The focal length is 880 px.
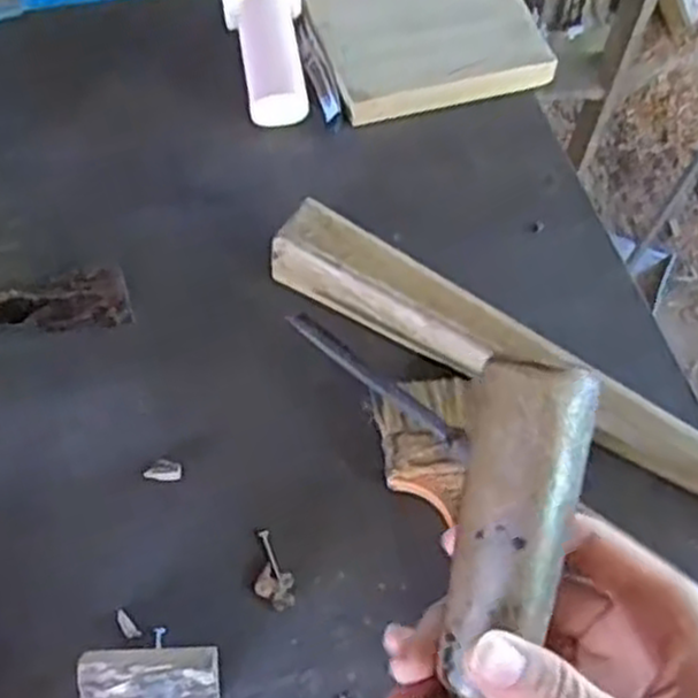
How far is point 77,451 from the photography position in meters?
0.548

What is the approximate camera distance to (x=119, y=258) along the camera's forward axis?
24.76 inches

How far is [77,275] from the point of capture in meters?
0.621

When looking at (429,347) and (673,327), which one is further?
(673,327)

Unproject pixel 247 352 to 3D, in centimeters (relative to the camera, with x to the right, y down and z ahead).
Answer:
(-6.6, 0.2, 58.2)

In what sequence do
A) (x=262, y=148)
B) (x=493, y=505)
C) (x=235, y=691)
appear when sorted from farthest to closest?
(x=262, y=148), (x=235, y=691), (x=493, y=505)

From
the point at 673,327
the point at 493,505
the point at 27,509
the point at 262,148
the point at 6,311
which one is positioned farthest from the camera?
the point at 673,327

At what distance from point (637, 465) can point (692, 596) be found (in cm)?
28.9

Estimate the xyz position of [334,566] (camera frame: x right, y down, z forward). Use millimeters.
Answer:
(-9, 126, 509)

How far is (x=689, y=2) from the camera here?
1.881 metres

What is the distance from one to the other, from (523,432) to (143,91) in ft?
1.895

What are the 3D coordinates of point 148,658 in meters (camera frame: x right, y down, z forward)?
(-0.103, 0.159, 0.450)

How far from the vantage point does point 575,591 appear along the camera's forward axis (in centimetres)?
28.2

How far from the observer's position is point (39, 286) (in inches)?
24.14

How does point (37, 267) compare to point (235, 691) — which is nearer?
point (235, 691)

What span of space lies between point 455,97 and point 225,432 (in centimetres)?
33.7

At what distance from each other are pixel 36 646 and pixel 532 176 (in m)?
0.477

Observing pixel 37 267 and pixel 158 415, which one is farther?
pixel 37 267

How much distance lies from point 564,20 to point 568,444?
1524 millimetres

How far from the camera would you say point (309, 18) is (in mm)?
739

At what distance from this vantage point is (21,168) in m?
0.683

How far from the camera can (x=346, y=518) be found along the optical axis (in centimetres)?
52.2

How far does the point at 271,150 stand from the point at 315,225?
126 mm
